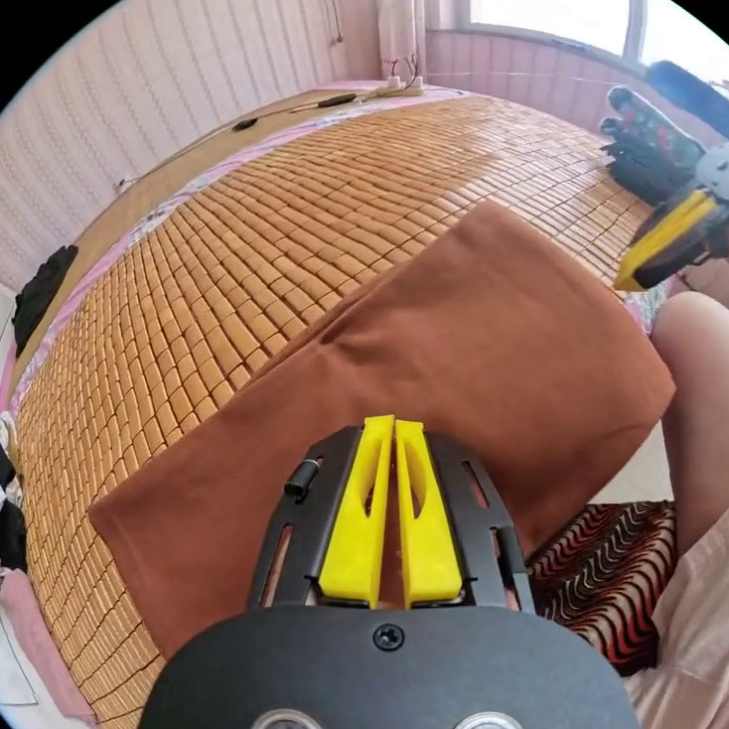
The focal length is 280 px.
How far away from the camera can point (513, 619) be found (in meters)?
0.04

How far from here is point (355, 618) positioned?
0.04m

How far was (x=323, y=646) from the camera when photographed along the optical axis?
0.116 feet

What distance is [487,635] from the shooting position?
34 millimetres

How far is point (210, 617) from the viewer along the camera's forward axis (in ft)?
0.47

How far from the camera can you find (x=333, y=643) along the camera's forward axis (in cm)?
3.6

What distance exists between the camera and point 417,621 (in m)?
0.04

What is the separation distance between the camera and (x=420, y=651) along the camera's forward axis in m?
0.03

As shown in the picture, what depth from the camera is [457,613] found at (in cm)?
3.9
